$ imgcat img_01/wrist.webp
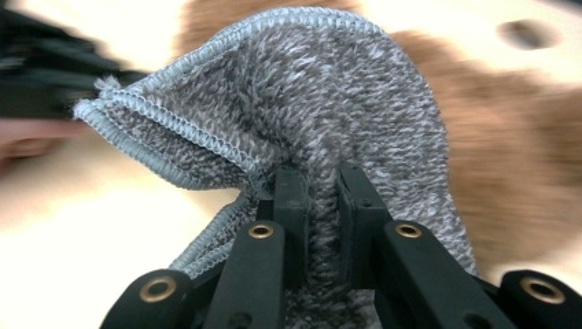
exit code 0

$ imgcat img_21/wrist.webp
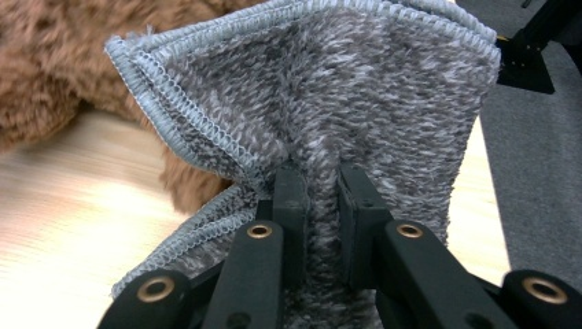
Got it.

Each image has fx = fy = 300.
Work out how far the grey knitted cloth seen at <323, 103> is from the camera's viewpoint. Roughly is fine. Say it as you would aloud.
ten centimetres

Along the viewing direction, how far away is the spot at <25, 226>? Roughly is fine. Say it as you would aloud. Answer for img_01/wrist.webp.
twenty-two centimetres

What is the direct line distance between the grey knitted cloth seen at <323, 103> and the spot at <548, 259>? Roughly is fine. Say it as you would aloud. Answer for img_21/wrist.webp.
one hundred eighteen centimetres

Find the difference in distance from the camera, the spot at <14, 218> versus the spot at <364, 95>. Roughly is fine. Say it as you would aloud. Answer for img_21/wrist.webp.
nine centimetres

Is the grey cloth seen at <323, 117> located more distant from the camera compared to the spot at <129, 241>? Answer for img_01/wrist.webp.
no

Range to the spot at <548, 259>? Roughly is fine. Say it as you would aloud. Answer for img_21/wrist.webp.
ninety-two centimetres

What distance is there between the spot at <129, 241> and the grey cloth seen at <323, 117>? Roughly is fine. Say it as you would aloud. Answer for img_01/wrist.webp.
nineteen centimetres

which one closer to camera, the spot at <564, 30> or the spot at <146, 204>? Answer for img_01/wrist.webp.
the spot at <146, 204>

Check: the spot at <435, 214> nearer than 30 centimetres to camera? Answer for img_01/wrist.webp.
yes

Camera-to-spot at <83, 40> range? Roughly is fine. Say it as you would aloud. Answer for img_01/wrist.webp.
twenty centimetres

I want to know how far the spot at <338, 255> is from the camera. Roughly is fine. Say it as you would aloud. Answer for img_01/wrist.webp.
nine centimetres

